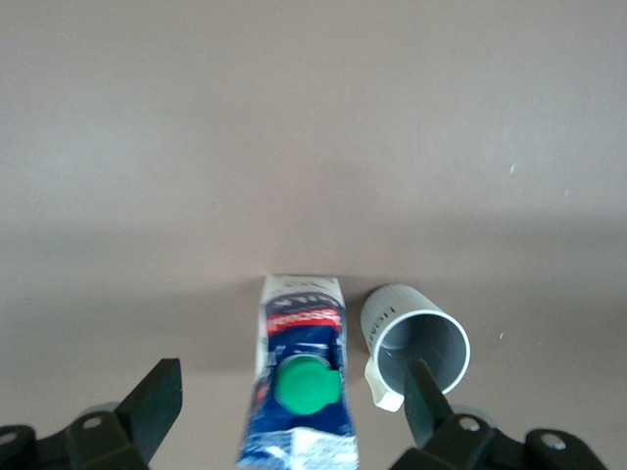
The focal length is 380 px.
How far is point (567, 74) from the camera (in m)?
0.379
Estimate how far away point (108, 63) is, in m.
0.363
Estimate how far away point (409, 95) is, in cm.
37.7
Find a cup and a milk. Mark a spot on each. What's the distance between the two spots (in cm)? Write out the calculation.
Cup: pixel (416, 343), depth ≈ 39.7 cm
Milk: pixel (303, 382), depth ≈ 20.9 cm
Gap across the image ≈ 11.6 cm
Depth gap = 39.7 − 20.9 = 18.8 cm
Straight-line distance = √(gap across the image² + depth gap²) = √(11.6² + 18.8²) = 22.1 cm
